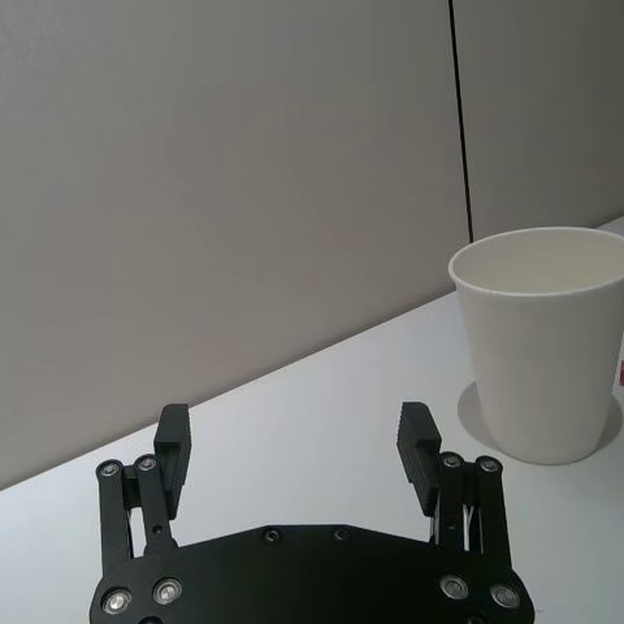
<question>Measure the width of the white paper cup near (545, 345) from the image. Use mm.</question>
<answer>76 millimeters.</answer>
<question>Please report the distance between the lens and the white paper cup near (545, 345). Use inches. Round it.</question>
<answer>9 inches.</answer>
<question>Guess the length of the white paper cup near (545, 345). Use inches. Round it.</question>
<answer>5 inches.</answer>
